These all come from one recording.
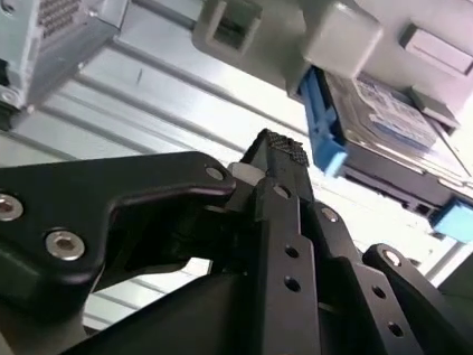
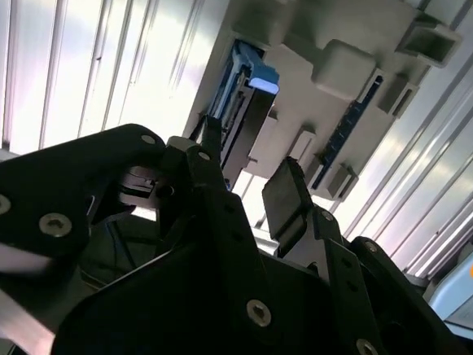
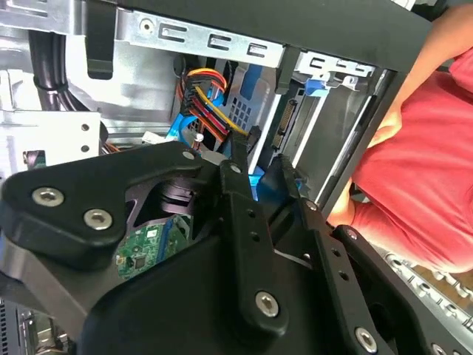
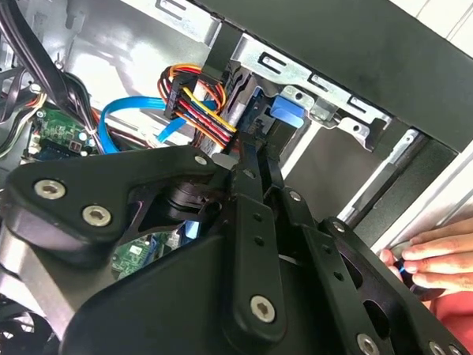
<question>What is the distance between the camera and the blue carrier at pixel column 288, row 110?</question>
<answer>About 152 millimetres</answer>
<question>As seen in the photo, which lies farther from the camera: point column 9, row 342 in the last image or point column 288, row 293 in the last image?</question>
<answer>Point column 9, row 342 in the last image</answer>
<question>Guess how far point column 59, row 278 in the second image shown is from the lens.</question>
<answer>About 63 millimetres</answer>
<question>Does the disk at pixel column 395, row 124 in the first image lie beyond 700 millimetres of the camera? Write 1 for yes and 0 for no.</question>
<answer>0</answer>
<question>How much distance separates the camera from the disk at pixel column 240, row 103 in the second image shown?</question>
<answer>About 191 millimetres</answer>
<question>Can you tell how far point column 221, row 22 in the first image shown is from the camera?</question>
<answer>About 308 millimetres</answer>
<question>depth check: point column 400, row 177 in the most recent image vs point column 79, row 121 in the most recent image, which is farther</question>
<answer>Point column 79, row 121 in the most recent image</answer>
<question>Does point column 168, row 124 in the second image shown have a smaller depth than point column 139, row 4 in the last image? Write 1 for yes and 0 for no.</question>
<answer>0</answer>
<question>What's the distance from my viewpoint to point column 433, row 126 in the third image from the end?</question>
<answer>About 373 millimetres</answer>
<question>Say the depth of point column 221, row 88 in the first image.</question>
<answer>About 367 millimetres</answer>
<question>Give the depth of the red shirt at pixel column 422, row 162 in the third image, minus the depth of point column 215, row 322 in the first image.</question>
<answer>595 millimetres</answer>
